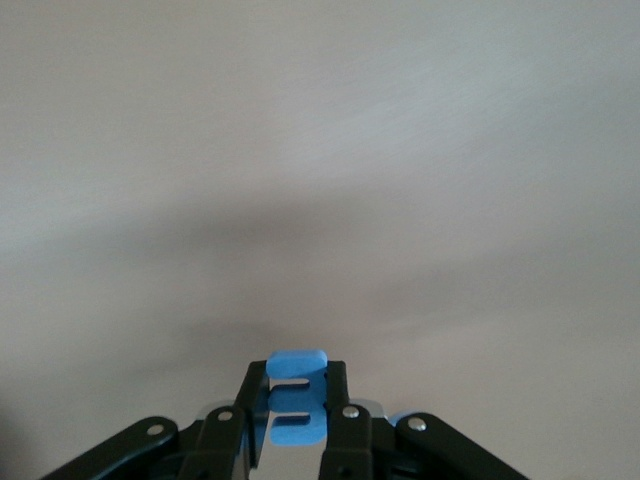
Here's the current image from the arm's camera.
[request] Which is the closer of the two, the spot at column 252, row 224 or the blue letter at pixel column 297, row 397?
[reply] blue letter at pixel column 297, row 397
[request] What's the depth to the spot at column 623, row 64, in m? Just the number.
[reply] 0.203
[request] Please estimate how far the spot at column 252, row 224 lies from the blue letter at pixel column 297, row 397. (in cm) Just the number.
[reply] 10.7
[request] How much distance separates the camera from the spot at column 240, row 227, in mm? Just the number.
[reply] 223
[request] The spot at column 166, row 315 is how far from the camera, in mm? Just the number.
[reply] 233
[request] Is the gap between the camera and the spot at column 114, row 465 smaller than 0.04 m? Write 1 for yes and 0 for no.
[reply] 0
